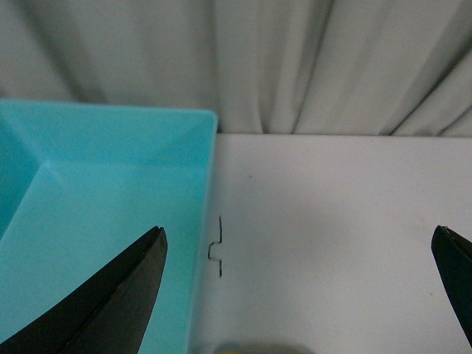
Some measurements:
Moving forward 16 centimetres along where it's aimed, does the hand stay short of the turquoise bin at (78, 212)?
Yes.
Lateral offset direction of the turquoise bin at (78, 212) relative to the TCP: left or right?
Left.
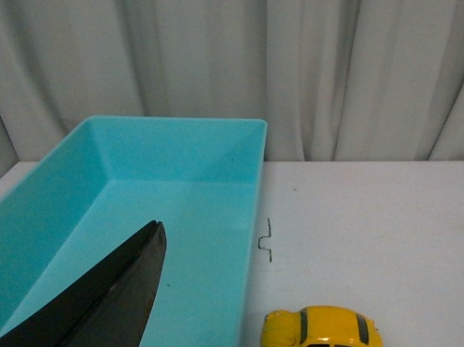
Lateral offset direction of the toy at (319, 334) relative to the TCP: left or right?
Right.
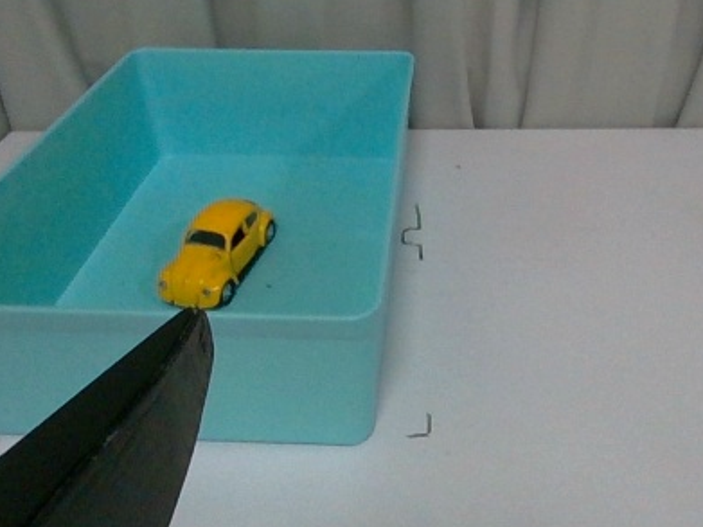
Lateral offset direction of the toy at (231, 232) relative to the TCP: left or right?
Left.
